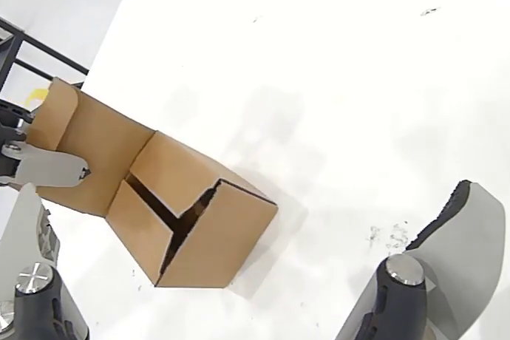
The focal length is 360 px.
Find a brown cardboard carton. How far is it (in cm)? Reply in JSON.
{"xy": [200, 213], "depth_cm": 24.5}
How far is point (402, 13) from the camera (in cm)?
27.1
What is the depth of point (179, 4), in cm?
52.4
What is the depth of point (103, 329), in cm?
38.6
